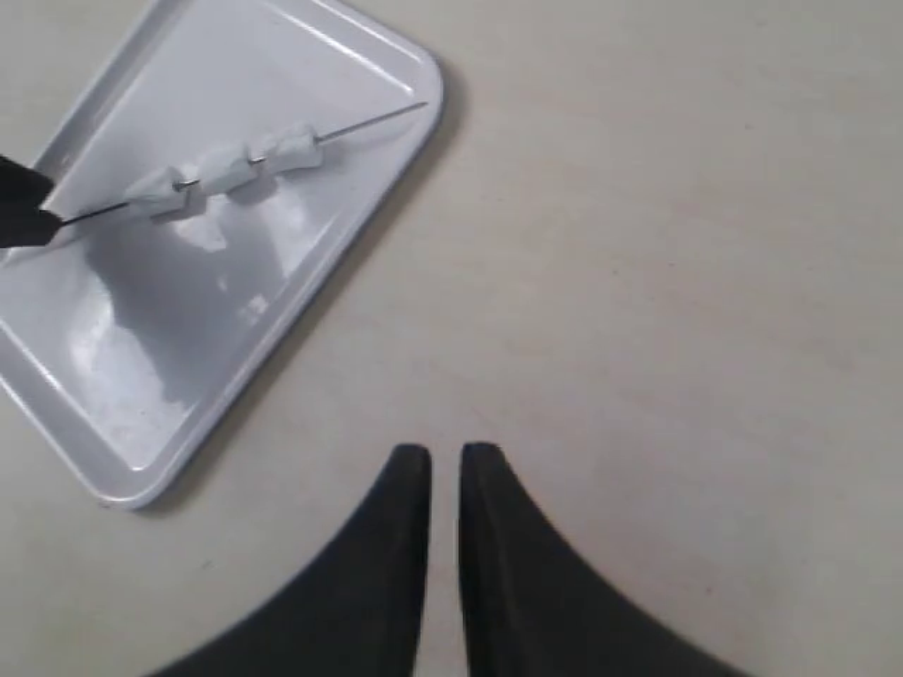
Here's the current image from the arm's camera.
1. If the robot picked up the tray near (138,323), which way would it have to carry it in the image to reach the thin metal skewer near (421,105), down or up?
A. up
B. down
A
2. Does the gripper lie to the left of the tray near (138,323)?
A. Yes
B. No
B
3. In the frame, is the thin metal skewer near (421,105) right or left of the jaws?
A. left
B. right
A
